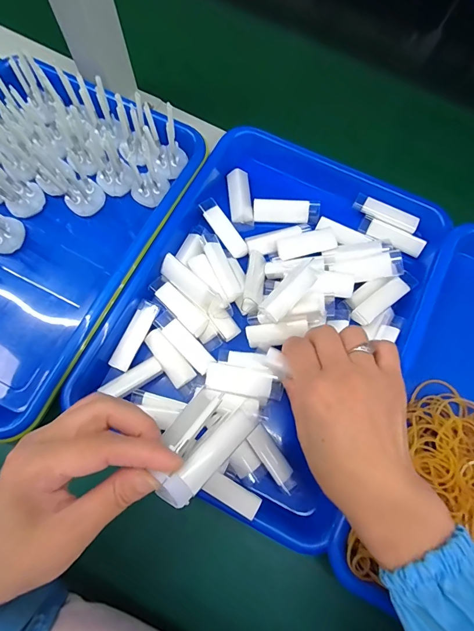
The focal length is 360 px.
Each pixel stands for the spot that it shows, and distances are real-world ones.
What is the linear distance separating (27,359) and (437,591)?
0.340 meters

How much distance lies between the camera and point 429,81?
0.612 m

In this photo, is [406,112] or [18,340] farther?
[406,112]

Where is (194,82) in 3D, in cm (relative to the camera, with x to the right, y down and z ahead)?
(-6.7, -37.2, 57.9)

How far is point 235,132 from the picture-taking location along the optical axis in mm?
372

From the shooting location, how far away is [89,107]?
1.164 feet

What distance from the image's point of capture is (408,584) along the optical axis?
0.656 feet

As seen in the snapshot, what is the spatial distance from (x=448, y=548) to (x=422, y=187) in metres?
0.675

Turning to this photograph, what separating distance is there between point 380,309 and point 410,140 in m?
0.505

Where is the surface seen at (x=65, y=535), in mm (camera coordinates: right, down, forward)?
(-90, 115, 189)

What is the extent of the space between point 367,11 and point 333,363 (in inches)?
24.40

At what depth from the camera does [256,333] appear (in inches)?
12.82

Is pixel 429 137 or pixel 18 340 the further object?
pixel 429 137

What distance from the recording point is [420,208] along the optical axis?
35.7 centimetres

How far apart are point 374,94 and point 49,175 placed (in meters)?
0.572

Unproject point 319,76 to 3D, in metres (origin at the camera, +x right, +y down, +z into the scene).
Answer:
(0.142, -0.412, 0.625)

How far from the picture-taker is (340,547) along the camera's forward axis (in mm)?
270

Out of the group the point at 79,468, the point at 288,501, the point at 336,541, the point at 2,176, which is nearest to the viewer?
the point at 79,468

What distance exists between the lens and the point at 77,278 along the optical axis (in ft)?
1.131

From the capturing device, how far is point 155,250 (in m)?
0.335

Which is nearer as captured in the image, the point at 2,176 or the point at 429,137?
the point at 2,176

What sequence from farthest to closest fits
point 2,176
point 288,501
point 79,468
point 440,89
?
point 440,89
point 2,176
point 288,501
point 79,468

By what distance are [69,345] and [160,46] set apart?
1.566ft
